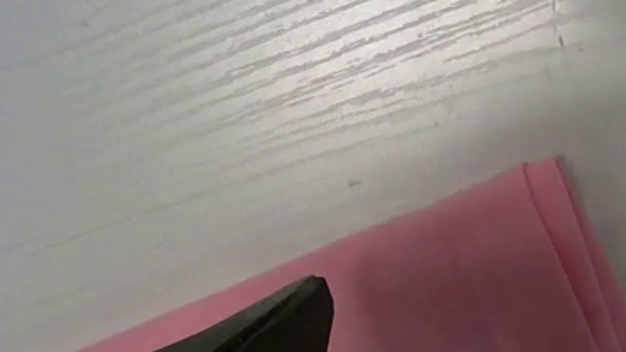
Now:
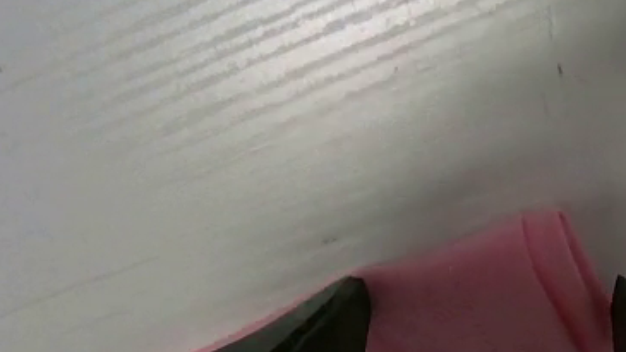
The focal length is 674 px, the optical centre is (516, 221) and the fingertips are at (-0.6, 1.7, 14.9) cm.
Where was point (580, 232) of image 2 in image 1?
[577, 182]
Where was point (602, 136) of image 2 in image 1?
[598, 99]
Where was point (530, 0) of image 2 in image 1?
out of view
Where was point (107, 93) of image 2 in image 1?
[171, 48]
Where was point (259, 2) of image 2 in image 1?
out of view
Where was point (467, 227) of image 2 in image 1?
[476, 173]
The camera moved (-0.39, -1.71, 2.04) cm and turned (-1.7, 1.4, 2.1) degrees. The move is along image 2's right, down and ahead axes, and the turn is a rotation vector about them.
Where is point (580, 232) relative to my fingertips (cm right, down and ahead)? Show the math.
Same point in image 1: (577, 182)
Lens distortion: small
Corrected for the turn = (577, 182) rotated by (1.7, -1.4, -2.1) degrees = (559, 160)
Parallax in y = 160 − 232 = -72 px
Pixels from centre = 160 − 221 = -61 px
Depth = (focal length × move down − pixels from centre × move ahead) ÷ parallax = (674 × (-1.71) − (-61) × 2.04) ÷ (-72) = (-1152.54 − (-124.44)) ÷ (-72) = -1028.1 ÷ (-72) = 14.3 cm
Right of the camera = (x − centre x) × depth ÷ focal length = (580 − 516) × 14.3 ÷ 674 = 1.4 cm
Down from the camera = (y − centre y) × depth ÷ focal length = (232 − 221) × 14.3 ÷ 674 = 0.2 cm
Offset = (right, down, depth) − fingertips = (1.4, 0.2, 14.3) − (-0.6, 1.7, 14.9) = (2.0, -1.5, -0.6) cm
Would closing now pinch that exact spot? maybe
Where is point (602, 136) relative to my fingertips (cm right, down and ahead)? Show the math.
Same point in image 1: (598, 99)
Lens distortion: small
Corrected for the turn = (598, 99) rotated by (1.7, -1.4, -2.1) degrees = (577, 76)
Parallax in y = 76 − 136 = -60 px
Pixels from centre = 76 − 221 = -145 px
Depth = (focal length × move down − pixels from centre × move ahead) ÷ parallax = (674 × (-1.71) − (-145) × 2.04) ÷ (-60) = (-1152.54 − (-295.8)) ÷ (-60) = -856.74 ÷ (-60) = 14.3 cm
Right of the camera = (x − centre x) × depth ÷ focal length = (602 − 516) × 14.3 ÷ 674 = 1.8 cm
Down from the camera = (y − centre y) × depth ÷ focal length = (136 − 221) × 14.3 ÷ 674 = -1.8 cm
Offset = (right, down, depth) − fingertips = (1.8, -1.8, 14.3) − (-0.6, 1.7, 14.9) = (2.4, -3.5, -0.6) cm
Would closing now pinch that exact spot? no
